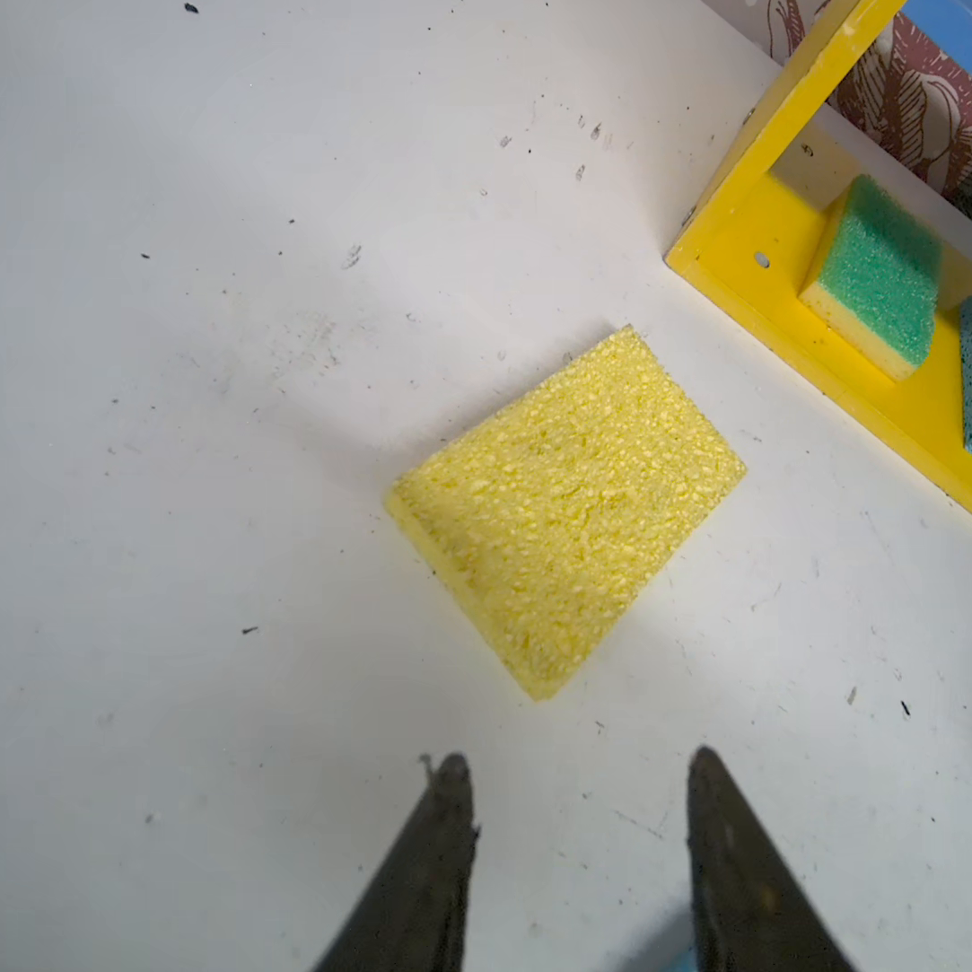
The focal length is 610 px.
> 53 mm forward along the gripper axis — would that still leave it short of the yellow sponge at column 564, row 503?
yes
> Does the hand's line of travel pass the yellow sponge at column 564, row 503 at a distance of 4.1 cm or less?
yes
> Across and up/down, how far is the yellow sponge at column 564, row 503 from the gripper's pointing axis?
2 mm to the left; 24 mm down
